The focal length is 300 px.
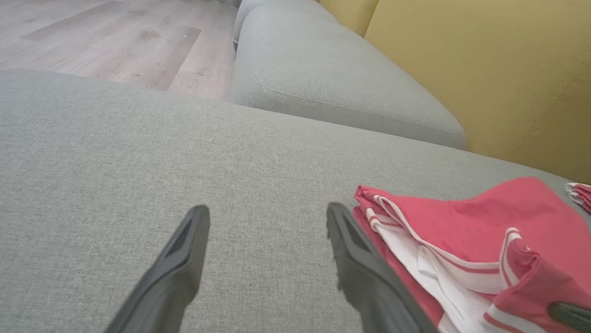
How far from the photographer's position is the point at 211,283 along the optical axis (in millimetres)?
186

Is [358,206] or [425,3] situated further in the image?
[425,3]

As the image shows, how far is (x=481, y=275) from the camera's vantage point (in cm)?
21.3

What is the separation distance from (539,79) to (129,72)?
1.408 metres

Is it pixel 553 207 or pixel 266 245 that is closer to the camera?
pixel 266 245

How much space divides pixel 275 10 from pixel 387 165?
1204mm

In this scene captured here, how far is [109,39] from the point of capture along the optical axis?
1.555 meters

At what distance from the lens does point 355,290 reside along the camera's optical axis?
0.080 m

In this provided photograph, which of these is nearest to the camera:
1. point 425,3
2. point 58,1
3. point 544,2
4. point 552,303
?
point 552,303

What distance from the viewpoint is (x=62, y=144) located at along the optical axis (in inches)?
9.86

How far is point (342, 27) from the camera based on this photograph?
141.3cm

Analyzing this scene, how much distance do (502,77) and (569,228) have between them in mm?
635

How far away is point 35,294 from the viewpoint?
0.148 metres

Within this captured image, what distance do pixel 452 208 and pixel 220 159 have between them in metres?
0.228

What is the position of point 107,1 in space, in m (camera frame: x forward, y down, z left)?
(2.184, -1.242, 1.405)

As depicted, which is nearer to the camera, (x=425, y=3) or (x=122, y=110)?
(x=122, y=110)

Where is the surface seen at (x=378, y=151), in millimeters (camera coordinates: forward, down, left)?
(414, -19, -109)

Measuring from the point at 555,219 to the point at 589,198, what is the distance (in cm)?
27.7

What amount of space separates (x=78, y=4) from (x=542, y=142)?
2.591 m

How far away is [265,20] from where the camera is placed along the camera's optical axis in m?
1.176

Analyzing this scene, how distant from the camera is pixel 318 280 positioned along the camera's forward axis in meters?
0.211

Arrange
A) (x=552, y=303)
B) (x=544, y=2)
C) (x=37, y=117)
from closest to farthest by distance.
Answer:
1. (x=552, y=303)
2. (x=37, y=117)
3. (x=544, y=2)

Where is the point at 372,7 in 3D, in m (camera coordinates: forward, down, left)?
(1.630, -0.812, -0.390)
